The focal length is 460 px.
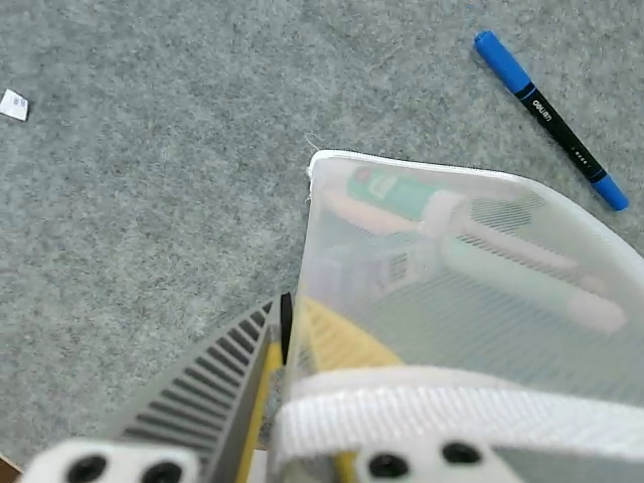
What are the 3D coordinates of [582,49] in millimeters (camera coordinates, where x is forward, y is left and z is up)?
(267, -158, 108)

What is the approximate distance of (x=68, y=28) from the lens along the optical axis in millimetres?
233

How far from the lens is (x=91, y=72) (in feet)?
0.773

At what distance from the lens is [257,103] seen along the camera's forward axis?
0.811ft

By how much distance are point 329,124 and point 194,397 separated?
0.200 m

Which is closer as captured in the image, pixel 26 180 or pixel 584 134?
pixel 26 180

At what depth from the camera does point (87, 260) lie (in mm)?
243

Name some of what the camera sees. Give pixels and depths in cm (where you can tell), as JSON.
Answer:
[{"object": "green-and-white tube", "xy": [403, 196], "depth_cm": 20.5}, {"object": "pouch", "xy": [474, 313]}, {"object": "pale marker", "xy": [543, 292]}]

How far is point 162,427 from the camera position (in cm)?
6.8

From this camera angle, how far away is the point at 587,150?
10.63 inches

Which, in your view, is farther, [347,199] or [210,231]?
[210,231]

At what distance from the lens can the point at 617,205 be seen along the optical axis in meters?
0.275

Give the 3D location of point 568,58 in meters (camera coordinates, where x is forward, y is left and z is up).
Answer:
(0.267, -0.149, 0.102)

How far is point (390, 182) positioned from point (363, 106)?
0.189ft

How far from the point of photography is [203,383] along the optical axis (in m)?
0.079

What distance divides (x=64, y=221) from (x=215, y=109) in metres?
0.099

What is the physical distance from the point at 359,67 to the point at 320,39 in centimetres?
2.6
